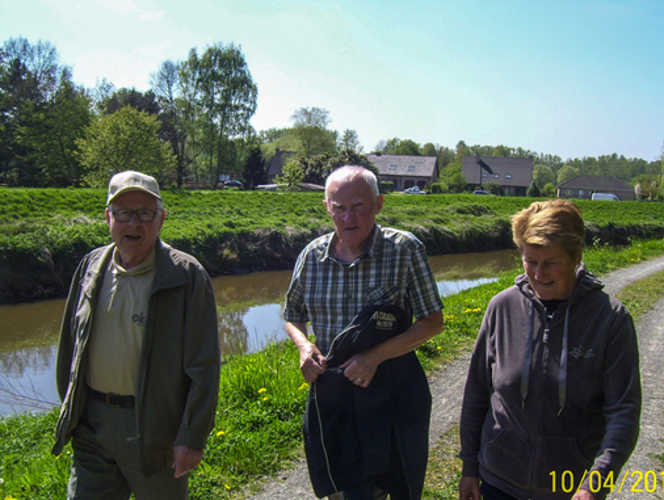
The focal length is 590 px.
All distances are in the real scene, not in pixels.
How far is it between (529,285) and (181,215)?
21.5 meters

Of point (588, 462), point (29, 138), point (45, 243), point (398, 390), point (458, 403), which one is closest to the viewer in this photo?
point (588, 462)

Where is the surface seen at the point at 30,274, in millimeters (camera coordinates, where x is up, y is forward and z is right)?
(-635, 14906, -7654)

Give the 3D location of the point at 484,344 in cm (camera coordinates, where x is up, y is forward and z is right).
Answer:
(-41, 256, 67)

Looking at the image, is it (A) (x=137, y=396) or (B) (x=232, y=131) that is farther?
(B) (x=232, y=131)

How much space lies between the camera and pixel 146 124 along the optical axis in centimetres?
2882

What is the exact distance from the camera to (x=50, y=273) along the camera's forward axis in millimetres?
15306

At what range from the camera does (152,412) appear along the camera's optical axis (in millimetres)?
2538

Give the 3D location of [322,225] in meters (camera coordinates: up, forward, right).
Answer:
(1.02, 24.07, -0.41)

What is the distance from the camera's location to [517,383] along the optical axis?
231 cm

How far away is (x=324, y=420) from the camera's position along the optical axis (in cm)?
265

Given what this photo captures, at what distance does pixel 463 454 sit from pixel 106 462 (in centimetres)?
158

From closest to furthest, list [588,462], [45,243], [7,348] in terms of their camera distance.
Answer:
[588,462]
[7,348]
[45,243]

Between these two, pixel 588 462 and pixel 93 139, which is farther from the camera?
pixel 93 139

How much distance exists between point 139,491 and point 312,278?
125cm

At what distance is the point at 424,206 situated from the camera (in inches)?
1399

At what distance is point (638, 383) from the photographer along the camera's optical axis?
7.03 feet

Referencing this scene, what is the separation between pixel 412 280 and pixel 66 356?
1.73 metres

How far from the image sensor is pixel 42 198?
22261 mm

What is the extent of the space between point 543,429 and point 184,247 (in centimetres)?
1700

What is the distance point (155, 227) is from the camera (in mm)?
2757

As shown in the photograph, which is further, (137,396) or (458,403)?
(458,403)

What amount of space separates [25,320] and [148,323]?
12.1m
